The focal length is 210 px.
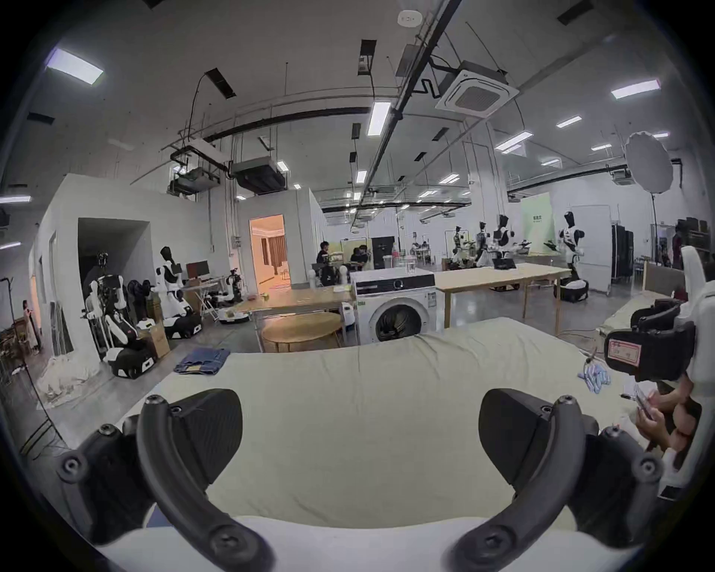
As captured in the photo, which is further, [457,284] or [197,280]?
[197,280]

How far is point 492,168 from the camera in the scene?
5230 millimetres

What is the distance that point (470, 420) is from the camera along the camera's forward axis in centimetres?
46.5

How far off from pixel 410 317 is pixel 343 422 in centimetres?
117.2

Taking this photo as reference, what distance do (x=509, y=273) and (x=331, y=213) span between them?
7.11m

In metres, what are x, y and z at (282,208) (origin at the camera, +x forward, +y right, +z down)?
(5.862, -2.280, -2.346)

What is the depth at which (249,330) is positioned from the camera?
3.03 metres

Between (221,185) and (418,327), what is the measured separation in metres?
6.36

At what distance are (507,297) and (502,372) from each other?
11.820 feet

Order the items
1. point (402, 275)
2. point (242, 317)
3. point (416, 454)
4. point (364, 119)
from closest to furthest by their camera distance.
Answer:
point (416, 454) < point (402, 275) < point (242, 317) < point (364, 119)

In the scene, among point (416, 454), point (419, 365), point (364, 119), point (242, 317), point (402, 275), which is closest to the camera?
point (416, 454)

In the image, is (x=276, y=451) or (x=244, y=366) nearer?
(x=276, y=451)

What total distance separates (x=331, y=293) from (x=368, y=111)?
3.46 meters

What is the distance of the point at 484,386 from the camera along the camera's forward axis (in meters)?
0.59

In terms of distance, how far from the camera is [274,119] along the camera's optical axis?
9.392 ft

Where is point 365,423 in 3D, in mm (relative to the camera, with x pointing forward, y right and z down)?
(530, 21, 396)

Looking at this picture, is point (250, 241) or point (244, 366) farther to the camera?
point (250, 241)

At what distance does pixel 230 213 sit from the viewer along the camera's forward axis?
17.364ft

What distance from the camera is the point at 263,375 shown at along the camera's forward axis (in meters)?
0.82

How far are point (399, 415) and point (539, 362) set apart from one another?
0.62 m

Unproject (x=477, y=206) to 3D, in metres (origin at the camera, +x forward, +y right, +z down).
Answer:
(5.757, 3.819, -2.550)

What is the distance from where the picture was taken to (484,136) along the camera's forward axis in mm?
5008

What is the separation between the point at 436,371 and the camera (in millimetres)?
744
